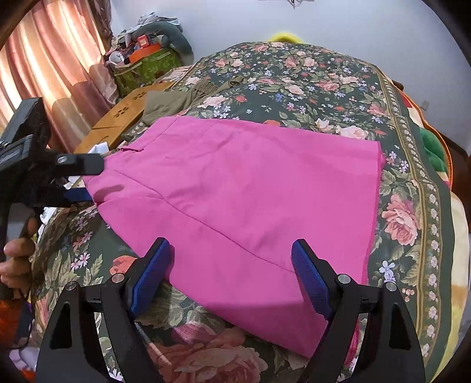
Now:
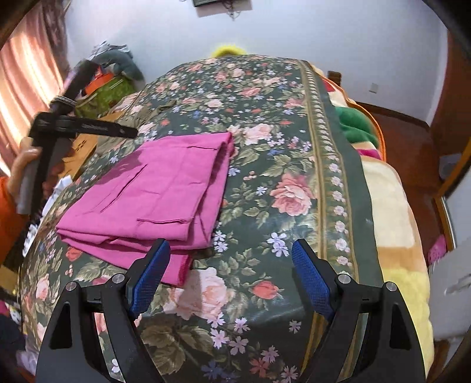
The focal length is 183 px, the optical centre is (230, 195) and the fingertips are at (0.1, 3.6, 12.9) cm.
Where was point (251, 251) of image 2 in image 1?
[369, 281]
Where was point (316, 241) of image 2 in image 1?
[416, 274]
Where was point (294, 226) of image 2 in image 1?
[402, 256]
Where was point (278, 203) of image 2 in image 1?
[390, 228]
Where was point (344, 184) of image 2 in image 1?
[439, 218]
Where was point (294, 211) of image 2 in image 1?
[403, 239]
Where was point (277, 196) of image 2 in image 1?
[389, 220]
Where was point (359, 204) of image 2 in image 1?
[448, 241]
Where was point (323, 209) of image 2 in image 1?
[424, 242]
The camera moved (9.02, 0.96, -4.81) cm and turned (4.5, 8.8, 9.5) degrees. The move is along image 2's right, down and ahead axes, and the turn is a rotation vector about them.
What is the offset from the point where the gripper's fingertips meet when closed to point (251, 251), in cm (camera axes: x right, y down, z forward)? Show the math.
Match in image 1: (369, 281)
Lens distortion: too large to triangulate
Depth ≈ 16.8 cm
Right of the camera ≈ 2.1 cm
Down from the camera ≈ 5.3 cm
Offset = (right, down, depth) - fingertips = (2.1, 5.3, 16.8) - (0.1, 3.6, 12.9) = (2.0, 1.7, 3.9) cm
Would the fingertips close on that exact spot? no
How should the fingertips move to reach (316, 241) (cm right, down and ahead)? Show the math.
Match in image 1: (416, 274)
Lens distortion: too large to triangulate
Depth ≈ 15.7 cm
Right of the camera ≈ 8.2 cm
Down from the camera ≈ 4.4 cm
Offset = (right, down, depth) - fingertips = (8.2, 4.4, 15.7) - (0.1, 3.6, 12.9) = (8.1, 0.8, 2.8) cm
Would the fingertips close on that exact spot? no
